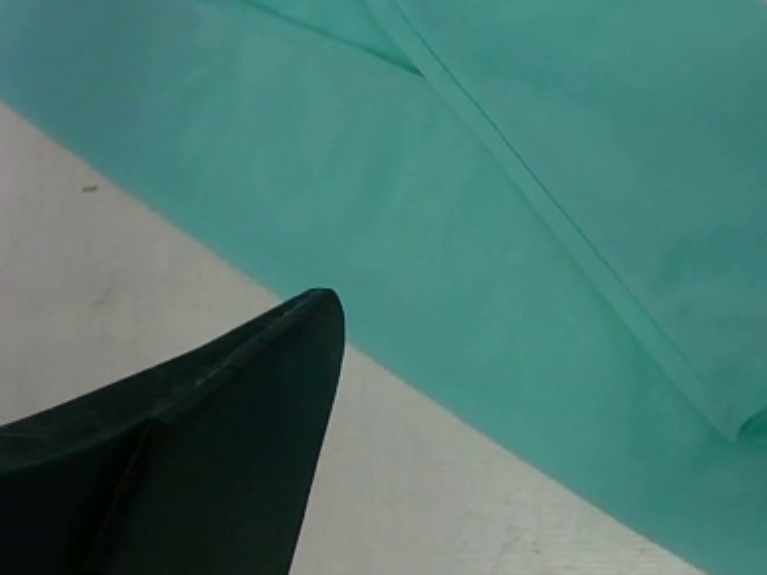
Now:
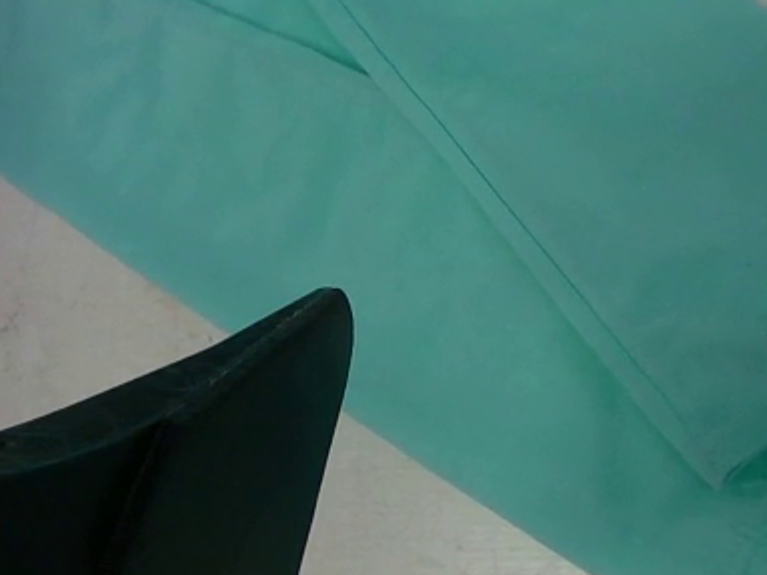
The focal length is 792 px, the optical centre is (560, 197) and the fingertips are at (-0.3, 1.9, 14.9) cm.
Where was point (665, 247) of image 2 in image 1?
[686, 226]
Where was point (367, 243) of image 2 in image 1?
[418, 225]
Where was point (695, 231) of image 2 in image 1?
[714, 211]
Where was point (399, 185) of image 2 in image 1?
[448, 173]
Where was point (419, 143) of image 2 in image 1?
[468, 136]
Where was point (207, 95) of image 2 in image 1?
[277, 95]
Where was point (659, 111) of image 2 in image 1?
[685, 106]
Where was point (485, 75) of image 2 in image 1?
[528, 75]
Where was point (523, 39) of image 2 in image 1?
[563, 43]
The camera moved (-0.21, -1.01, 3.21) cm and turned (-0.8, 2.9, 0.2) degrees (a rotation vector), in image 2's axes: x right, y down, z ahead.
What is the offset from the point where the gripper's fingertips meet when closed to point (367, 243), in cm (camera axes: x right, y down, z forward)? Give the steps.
Same point in image 1: (418, 225)
Lens distortion: small
Without the rotation = (418, 225) rotated by (0.8, -2.9, -0.2) degrees = (376, 215)
Shift in y = 215 − 243 = -28 px
Pixels from centre = 215 − 197 = 18 px
Depth = (focal length × move down − pixels from centre × move ahead) / shift = (792 × (-1.01) − 18 × 3.21) / (-28) = (-799.92 − 57.78) / (-28) = -857.7 / (-28) = 30.6 cm
Right of the camera = (x − centre x) × depth / focal length = (367 − 560) × 30.6 / 792 = -7.5 cm
Down from the camera = (y − centre y) × depth / focal length = (243 − 197) × 30.6 / 792 = 1.8 cm
Offset = (right, down, depth) − fingertips = (-7.5, 1.8, 30.6) − (-0.3, 1.9, 14.9) = (-7.2, -0.1, 15.7) cm
Between the fingers? no
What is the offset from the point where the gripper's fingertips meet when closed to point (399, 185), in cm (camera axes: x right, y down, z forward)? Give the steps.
Same point in image 1: (448, 173)
Lens distortion: small
Without the rotation = (448, 173) rotated by (0.8, -2.9, -0.2) degrees = (407, 162)
Shift in y = 162 − 185 = -23 px
Pixels from centre = 162 − 197 = -35 px
Depth = (focal length × move down − pixels from centre × move ahead) / shift = (792 × (-1.01) − (-35) × 3.21) / (-23) = (-799.92 − (-112.35)) / (-23) = -687.57 / (-23) = 29.9 cm
Right of the camera = (x − centre x) × depth / focal length = (399 − 560) × 29.9 / 792 = -6.1 cm
Down from the camera = (y − centre y) × depth / focal length = (185 − 197) × 29.9 / 792 = -0.5 cm
Offset = (right, down, depth) − fingertips = (-6.1, -0.5, 29.9) − (-0.3, 1.9, 14.9) = (-5.8, -2.4, 15.0) cm
Between the fingers? no
